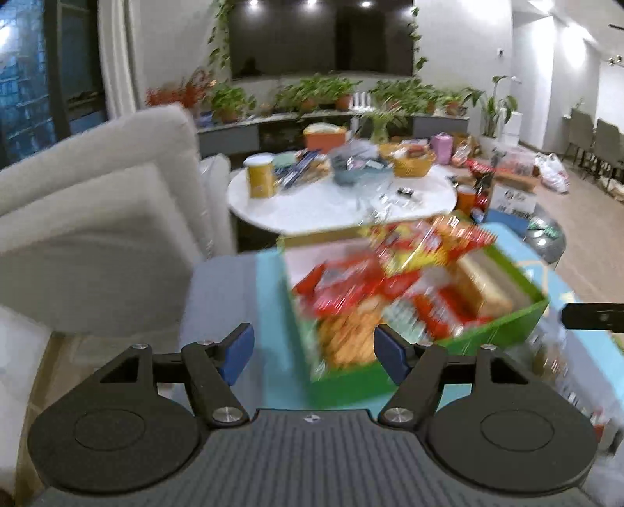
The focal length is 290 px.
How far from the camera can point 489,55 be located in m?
2.106

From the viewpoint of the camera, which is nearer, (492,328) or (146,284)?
(492,328)

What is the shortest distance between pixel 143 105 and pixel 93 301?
1.958 meters

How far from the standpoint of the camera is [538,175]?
2.143 meters

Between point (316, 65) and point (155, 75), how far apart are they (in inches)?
51.19

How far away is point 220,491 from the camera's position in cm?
3.7

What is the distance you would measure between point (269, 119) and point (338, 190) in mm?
1493

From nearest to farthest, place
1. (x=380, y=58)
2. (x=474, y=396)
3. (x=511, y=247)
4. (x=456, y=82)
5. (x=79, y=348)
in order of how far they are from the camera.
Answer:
(x=474, y=396) < (x=511, y=247) < (x=79, y=348) < (x=380, y=58) < (x=456, y=82)

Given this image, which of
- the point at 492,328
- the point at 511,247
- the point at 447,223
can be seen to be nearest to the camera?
the point at 492,328

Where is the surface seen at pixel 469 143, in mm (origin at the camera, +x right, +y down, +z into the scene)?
(1424, -1074, 2223)

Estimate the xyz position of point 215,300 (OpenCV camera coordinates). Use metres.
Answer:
(-0.130, 0.052, 0.377)

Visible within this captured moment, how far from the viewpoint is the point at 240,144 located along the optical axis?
2.059 metres

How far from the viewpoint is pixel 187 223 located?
1.612ft

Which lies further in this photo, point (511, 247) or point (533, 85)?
point (533, 85)

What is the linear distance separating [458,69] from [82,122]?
10.542ft

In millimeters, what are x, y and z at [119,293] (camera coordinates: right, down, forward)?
(-373, 61, 476)

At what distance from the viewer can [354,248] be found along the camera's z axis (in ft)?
1.263

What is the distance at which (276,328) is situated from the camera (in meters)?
0.336

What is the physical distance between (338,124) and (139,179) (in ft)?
6.988

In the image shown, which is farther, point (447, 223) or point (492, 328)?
point (447, 223)

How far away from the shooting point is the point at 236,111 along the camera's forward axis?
196.0 centimetres

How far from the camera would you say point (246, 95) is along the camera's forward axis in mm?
2027

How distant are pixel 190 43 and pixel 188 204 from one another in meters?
2.087
